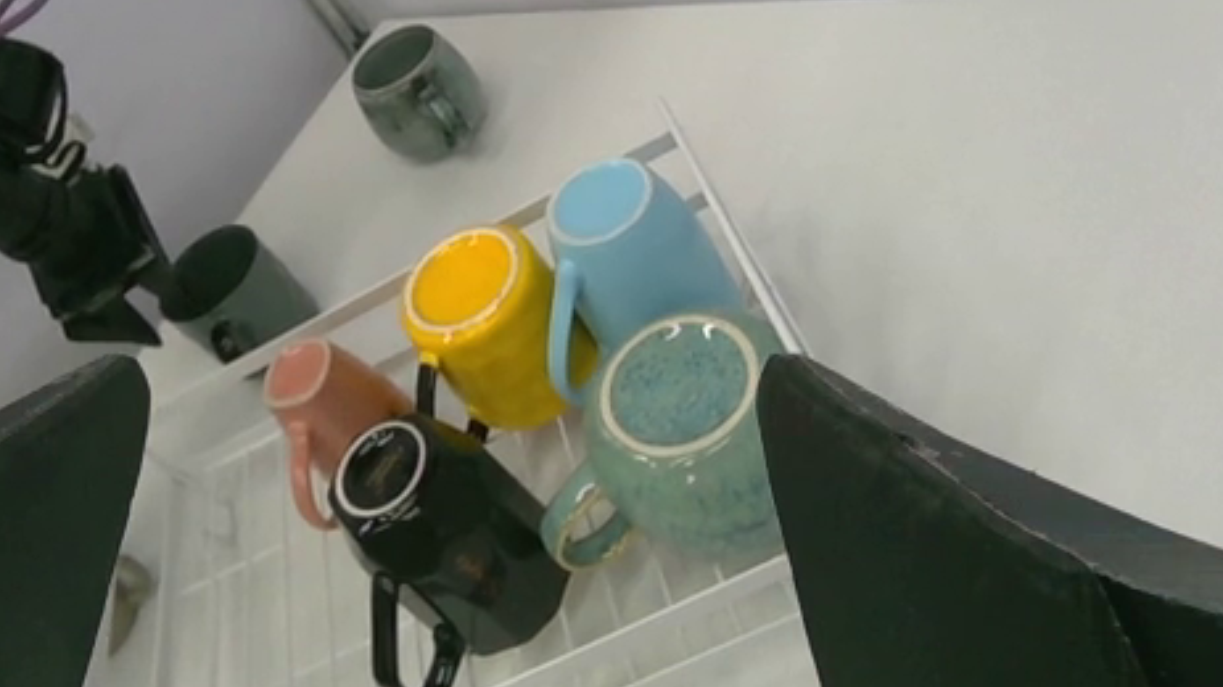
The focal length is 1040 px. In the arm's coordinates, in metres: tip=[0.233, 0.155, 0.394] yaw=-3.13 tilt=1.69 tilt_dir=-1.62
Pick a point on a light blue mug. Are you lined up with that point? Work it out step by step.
Light blue mug: at (637, 257)
Where the gripper would land, going straight down: below the picture
Error right in the picture: about -0.030 m
Error up in the picture: about 0.263 m
Picture right, in the arm's axes = (cos(yaw), sin(yaw)) = (cos(-3.13), sin(-3.13)) = (-1.000, -0.012)
Picture up, in the arm's axes = (-sin(yaw), cos(yaw)) = (0.012, -1.000)
Move = error right * picture right + error up * picture up = -0.030 * (-1.000, -0.012) + 0.263 * (0.012, -1.000) = (0.033, -0.263) m
Goal = tip + move = (0.233, 0.155) + (0.033, -0.263) = (0.266, -0.108) m
Distance to move = sqrt(0.033^2 + (-0.263)^2) = 0.265 m
Lined up (within 0.02 m)? 0.265 >= 0.02, so no
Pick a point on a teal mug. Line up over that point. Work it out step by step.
Teal mug: at (677, 463)
Where the gripper would land, going straight down: below the picture
Error right in the picture: about -0.030 m
Error up in the picture: about 0.149 m
Picture right, in the arm's axes = (cos(yaw), sin(yaw)) = (cos(-3.13), sin(-3.13)) = (-1.000, -0.012)
Picture up, in the arm's axes = (-sin(yaw), cos(yaw)) = (0.012, -1.000)
Move = error right * picture right + error up * picture up = -0.030 * (-1.000, -0.012) + 0.149 * (0.012, -1.000) = (0.032, -0.149) m
Goal = tip + move = (0.233, 0.155) + (0.032, -0.149) = (0.265, 0.006) m
Distance to move = sqrt(0.032^2 + (-0.149)^2) = 0.152 m
Lined up before moving (within 0.02 m)? 0.152 >= 0.02, so no
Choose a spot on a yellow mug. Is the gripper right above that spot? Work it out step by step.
Yellow mug: at (479, 297)
Where the gripper would land, going straight down: below the picture
Error right in the picture: about -0.117 m
Error up in the picture: about 0.276 m
Picture right, in the arm's axes = (cos(yaw), sin(yaw)) = (cos(-3.13), sin(-3.13)) = (-1.000, -0.012)
Picture up, in the arm's axes = (-sin(yaw), cos(yaw)) = (0.012, -1.000)
Move = error right * picture right + error up * picture up = -0.117 * (-1.000, -0.012) + 0.276 * (0.012, -1.000) = (0.120, -0.275) m
Goal = tip + move = (0.233, 0.155) + (0.120, -0.275) = (0.353, -0.120) m
Distance to move = sqrt(0.120^2 + (-0.275)^2) = 0.300 m
Lined up (within 0.02 m)? 0.300 >= 0.02, so no
